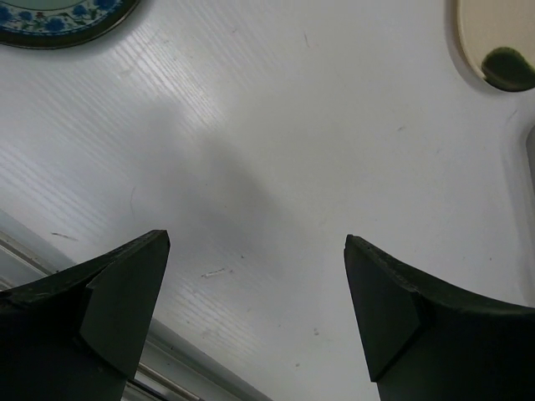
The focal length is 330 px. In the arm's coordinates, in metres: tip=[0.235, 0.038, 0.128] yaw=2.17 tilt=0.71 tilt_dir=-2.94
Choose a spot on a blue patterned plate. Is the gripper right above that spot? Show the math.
Blue patterned plate: pixel (34, 24)
Spot straight below the gripper: (213, 190)
Gap right in the image ≈ -0.105 m
Gap up in the image ≈ 0.109 m
Image right, in the arm's axes = (cos(yaw), sin(yaw)) = (cos(2.17), sin(2.17)) = (-0.564, 0.826)
Image up, in the arm's axes = (-sin(yaw), cos(yaw)) = (-0.826, -0.564)
Move = gap right × image right + gap up × image up = -0.105 × (-0.564, 0.826) + 0.109 × (-0.826, -0.564) = (-0.031, -0.148) m
Target = tip + move = (0.235, 0.038) + (-0.031, -0.148) = (0.204, -0.110) m
Distance to move = √((-0.031)² + (-0.148)²) = 0.151 m
Lined up (within 0.02 m)? 0.151 ≥ 0.02, so no
